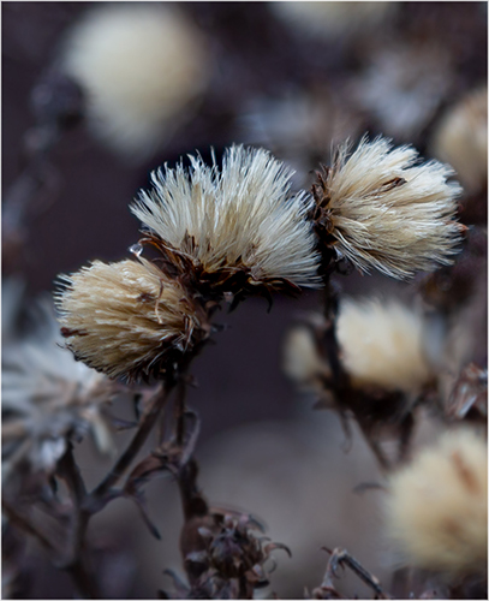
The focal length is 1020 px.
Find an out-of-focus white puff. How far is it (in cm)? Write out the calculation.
Position in the image: (383, 344)
Edges: (343, 301), (422, 385)
Size in pixels = sqrt((422 - 343)^2 + (385 - 301)^2) = 115 px
Physical size: about 1.4 cm
Depth = focal length * physical size / size in pixels = 1020 * 1.4 / 115 = 12.4 cm
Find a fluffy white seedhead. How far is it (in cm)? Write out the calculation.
Position in the image: (234, 216)
Edges: (141, 192), (314, 245)
Size in pixels = sqrt((314 - 141)^2 + (245 - 192)^2) = 181 px
Physical size: about 1.6 cm
Depth = focal length * physical size / size in pixels = 1020 * 1.6 / 181 = 9.0 cm
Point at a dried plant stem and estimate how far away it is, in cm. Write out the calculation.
Position in the image: (133, 444)
Edges: (94, 506), (174, 380)
Size in pixels = sqrt((174 - 94)^2 + (506 - 380)^2) = 149 px
Physical size: about 1.5 cm
Depth = focal length * physical size / size in pixels = 1020 * 1.5 / 149 = 10.3 cm
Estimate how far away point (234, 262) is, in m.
0.09
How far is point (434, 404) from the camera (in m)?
0.12
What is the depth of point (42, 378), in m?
0.13
